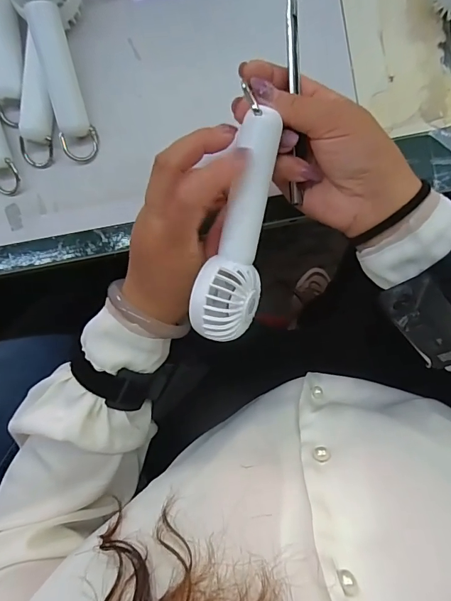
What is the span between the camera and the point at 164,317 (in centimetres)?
29.4

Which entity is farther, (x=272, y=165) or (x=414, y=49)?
(x=414, y=49)

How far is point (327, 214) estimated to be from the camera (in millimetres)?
272

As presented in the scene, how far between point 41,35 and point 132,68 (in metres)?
0.071

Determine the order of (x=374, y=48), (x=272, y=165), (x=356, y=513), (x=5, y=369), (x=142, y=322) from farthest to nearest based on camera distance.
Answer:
(x=5, y=369) > (x=374, y=48) > (x=142, y=322) > (x=272, y=165) > (x=356, y=513)

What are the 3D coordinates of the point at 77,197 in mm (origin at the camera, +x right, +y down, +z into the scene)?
(-129, -90, 357)

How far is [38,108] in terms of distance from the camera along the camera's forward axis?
1.111 ft

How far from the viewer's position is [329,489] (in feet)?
0.709

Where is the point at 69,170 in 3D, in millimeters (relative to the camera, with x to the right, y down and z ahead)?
(-135, -112, 354)

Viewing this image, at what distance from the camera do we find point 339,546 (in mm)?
189

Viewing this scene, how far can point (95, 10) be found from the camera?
34.9 cm

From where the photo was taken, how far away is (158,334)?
1.002 feet

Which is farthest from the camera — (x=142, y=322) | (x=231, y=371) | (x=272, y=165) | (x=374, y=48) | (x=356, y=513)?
(x=231, y=371)

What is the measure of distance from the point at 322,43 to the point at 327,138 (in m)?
0.150

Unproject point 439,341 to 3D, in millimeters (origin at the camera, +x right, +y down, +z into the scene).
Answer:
(131, 26, 240)

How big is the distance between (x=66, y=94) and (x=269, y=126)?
0.192 m

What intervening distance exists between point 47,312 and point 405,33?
55.5cm

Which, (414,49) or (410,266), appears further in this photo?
(414,49)

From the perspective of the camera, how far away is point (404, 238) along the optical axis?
251 mm

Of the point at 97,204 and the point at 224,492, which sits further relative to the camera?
the point at 97,204

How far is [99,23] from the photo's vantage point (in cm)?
35.0

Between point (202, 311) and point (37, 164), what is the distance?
0.220m

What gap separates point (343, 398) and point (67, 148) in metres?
0.311
